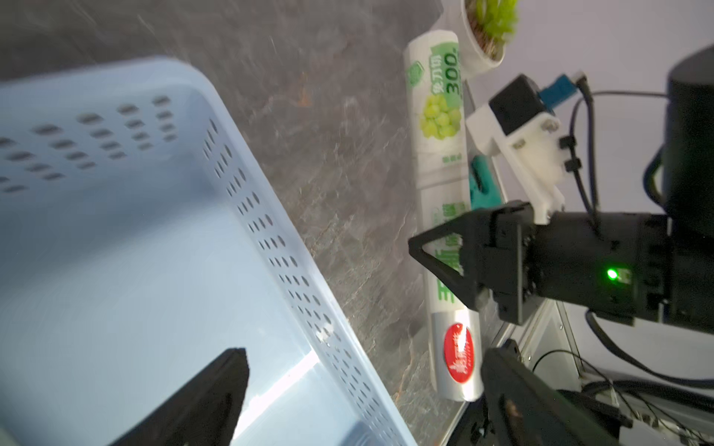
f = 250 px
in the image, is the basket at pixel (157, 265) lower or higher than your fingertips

higher

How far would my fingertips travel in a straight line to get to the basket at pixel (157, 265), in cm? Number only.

16.4

